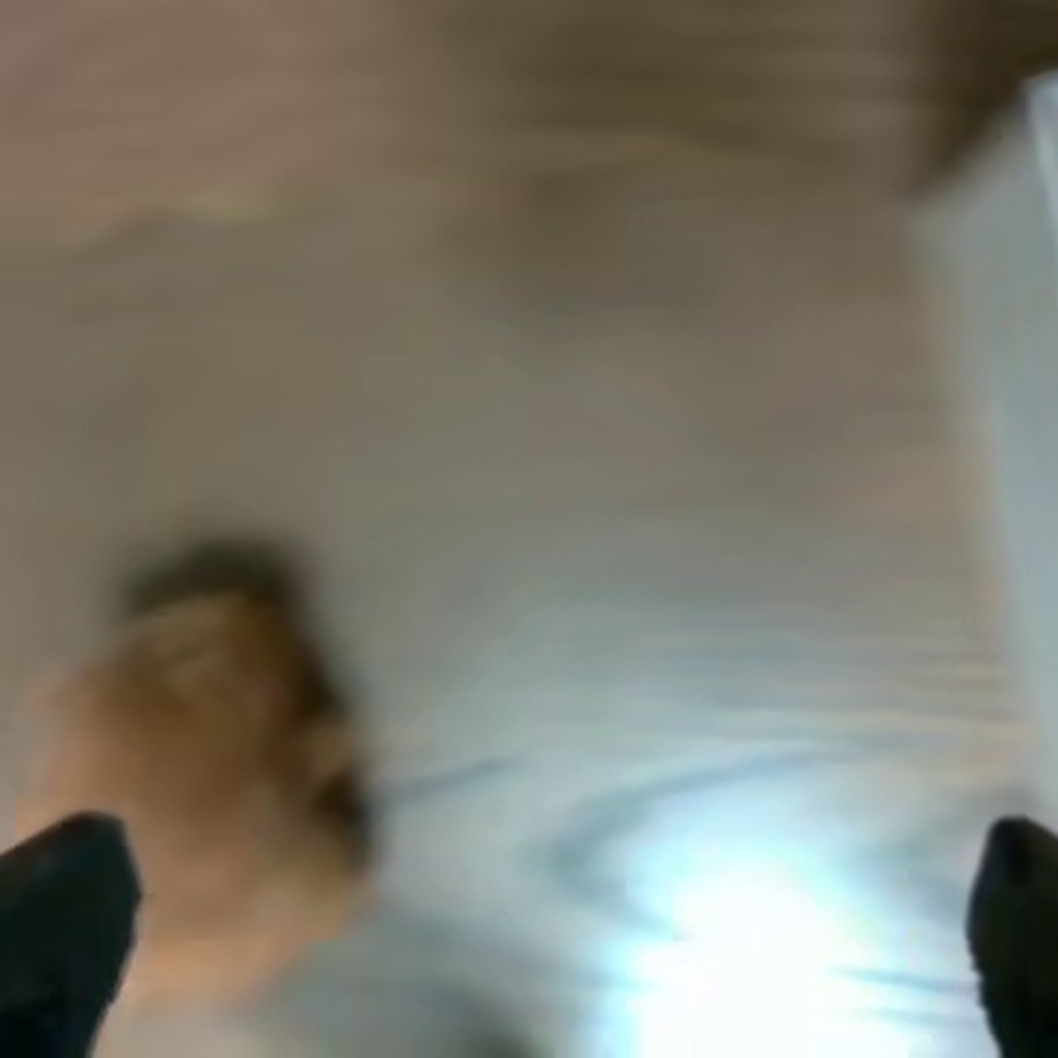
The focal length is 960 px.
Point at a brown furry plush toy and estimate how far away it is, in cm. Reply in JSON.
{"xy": [201, 736], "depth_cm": 25.0}
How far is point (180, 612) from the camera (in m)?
0.279
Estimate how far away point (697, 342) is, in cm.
29.8
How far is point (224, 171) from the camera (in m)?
0.310
